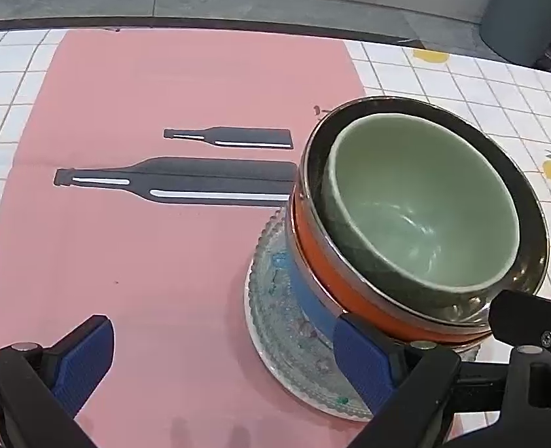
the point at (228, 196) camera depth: 13.6 in
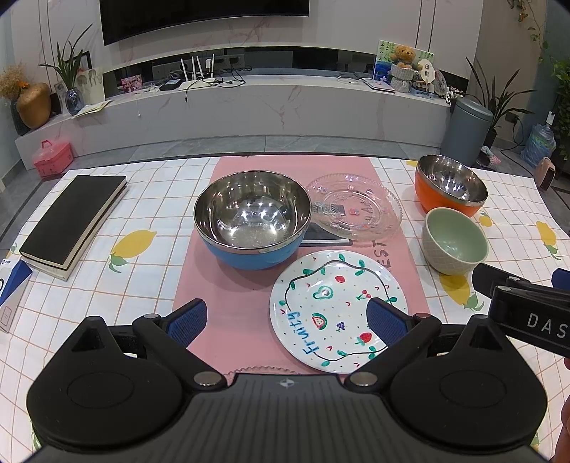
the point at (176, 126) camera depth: 53.3 in
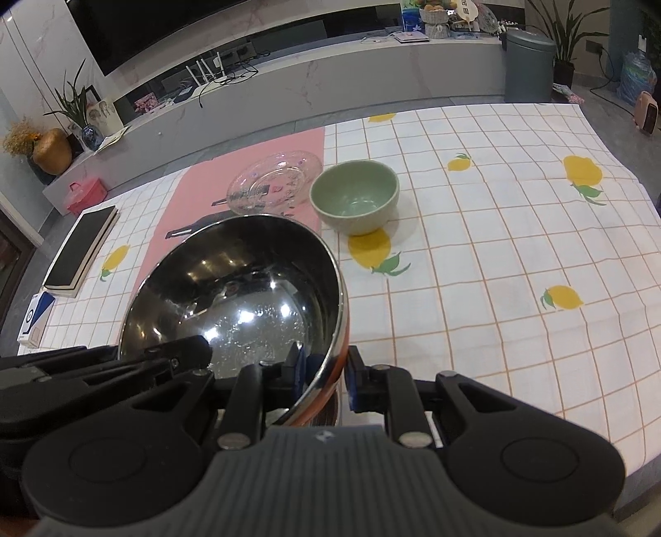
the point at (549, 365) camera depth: 8.7 in
